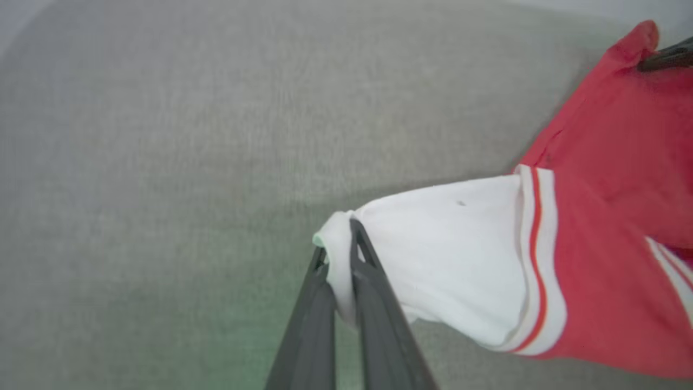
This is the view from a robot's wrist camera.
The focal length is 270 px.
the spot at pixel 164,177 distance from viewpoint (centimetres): 17.2
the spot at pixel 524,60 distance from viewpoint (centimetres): 23.7
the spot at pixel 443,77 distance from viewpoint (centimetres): 21.8
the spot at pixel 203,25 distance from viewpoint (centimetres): 23.6
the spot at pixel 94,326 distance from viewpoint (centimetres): 13.6
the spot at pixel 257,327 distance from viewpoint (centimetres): 14.1
